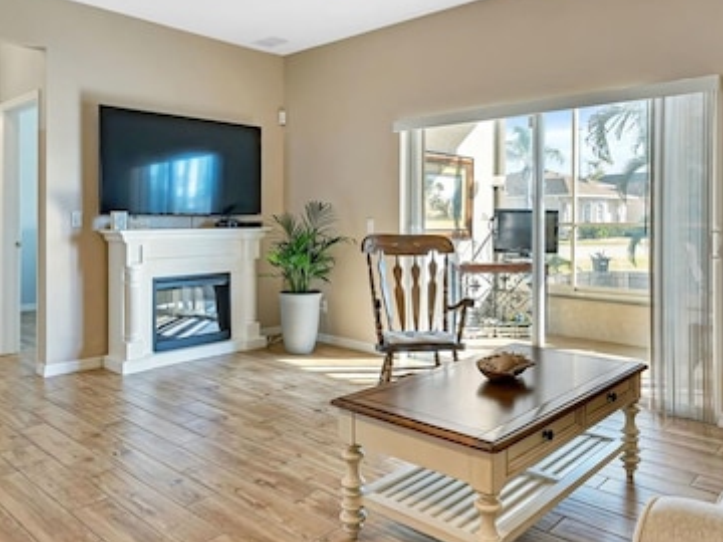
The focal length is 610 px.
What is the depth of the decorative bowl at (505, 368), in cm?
247.1
